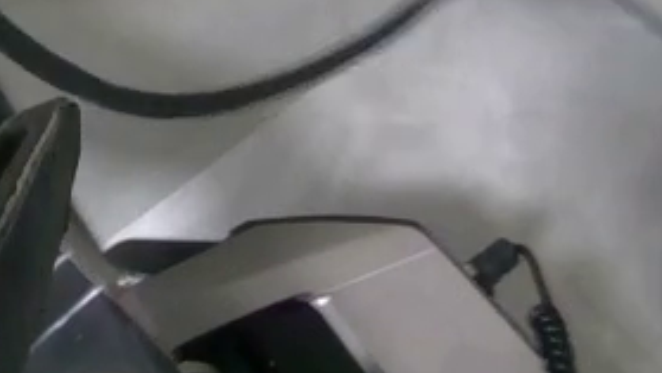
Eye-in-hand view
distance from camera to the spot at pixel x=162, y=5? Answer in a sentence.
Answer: The camera depth at the spot at pixel x=162, y=5 is 30.6 inches.
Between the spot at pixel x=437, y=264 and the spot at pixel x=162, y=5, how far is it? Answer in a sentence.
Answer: The Euclidean distance from the spot at pixel x=162, y=5 to the spot at pixel x=437, y=264 measures 15.5 inches.
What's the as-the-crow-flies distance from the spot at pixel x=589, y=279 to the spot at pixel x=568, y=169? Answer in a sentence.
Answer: The Euclidean distance from the spot at pixel x=589, y=279 to the spot at pixel x=568, y=169 measures 4.6 inches.
